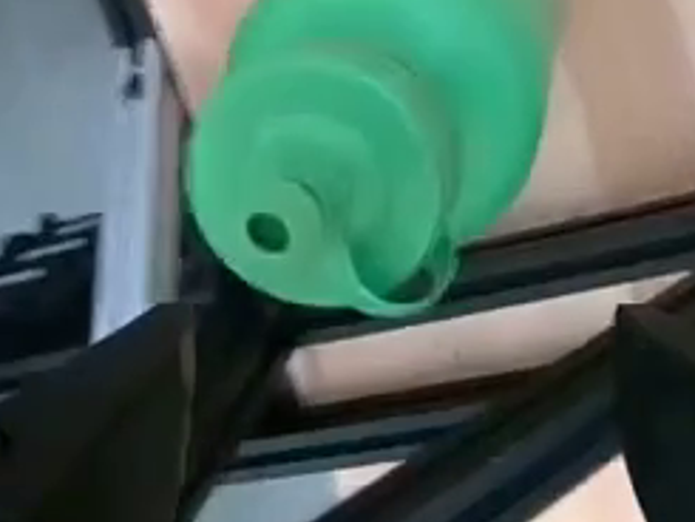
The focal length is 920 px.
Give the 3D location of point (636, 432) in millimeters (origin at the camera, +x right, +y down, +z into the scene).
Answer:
(30, 18, 99)

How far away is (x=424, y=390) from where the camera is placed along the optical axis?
376 millimetres

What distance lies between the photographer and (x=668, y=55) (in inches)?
11.81

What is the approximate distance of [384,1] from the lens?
0.189m

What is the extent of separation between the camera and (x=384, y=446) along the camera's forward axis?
375 mm

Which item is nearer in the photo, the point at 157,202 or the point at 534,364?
the point at 157,202

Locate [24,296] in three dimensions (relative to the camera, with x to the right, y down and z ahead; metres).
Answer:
(-0.153, 0.016, 0.432)

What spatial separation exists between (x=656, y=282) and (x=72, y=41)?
111.3 cm

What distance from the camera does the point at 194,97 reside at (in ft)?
1.146

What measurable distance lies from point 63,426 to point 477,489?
0.521 ft

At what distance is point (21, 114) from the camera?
133.4 cm

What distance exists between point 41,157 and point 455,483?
4.106 ft

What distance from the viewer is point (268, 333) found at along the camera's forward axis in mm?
345

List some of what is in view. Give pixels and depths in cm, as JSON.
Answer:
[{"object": "green bottle", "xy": [373, 109], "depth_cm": 15.1}]

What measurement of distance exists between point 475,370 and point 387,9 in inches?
8.11

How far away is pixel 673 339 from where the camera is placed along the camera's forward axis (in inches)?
3.75

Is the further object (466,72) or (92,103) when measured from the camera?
(92,103)

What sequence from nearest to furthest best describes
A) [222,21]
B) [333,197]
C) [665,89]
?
[333,197]
[665,89]
[222,21]
